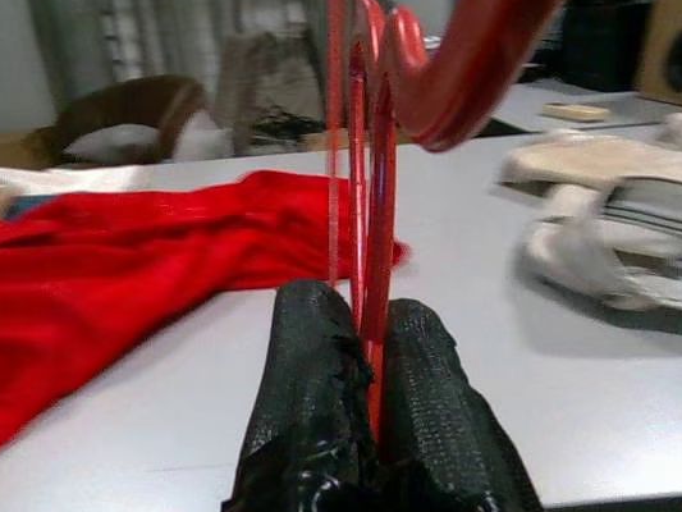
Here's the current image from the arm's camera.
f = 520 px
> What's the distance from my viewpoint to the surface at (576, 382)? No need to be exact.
around 31 centimeters
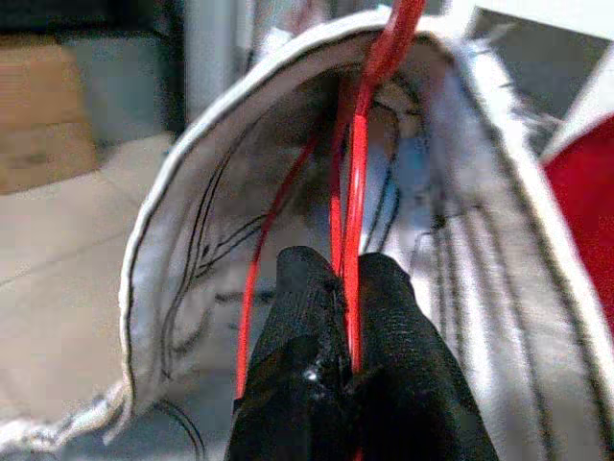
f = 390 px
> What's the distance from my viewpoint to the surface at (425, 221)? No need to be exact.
around 11 centimeters
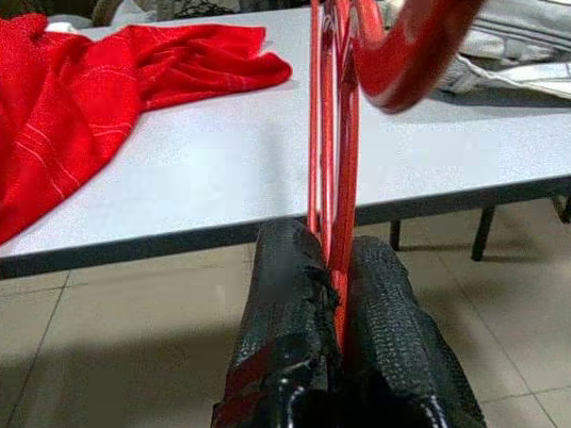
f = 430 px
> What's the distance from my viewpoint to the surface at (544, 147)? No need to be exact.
around 31 centimeters
